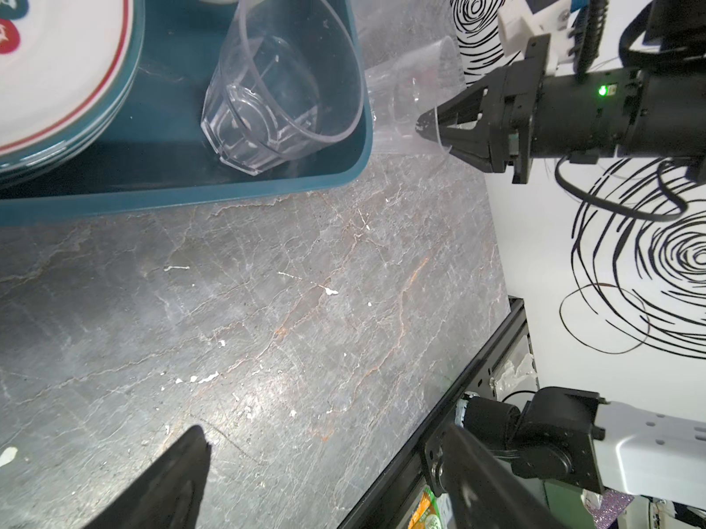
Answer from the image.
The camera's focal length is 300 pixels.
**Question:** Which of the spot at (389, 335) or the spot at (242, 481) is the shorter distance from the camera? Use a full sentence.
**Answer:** Measured from the camera, the closer of the spot at (389, 335) and the spot at (242, 481) is the spot at (242, 481).

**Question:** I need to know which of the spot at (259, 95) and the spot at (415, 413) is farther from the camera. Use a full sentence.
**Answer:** Measured from the camera, the farther of the spot at (259, 95) and the spot at (415, 413) is the spot at (415, 413).

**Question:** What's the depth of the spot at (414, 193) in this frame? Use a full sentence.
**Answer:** Measured from the camera, the spot at (414, 193) is 393 mm away.

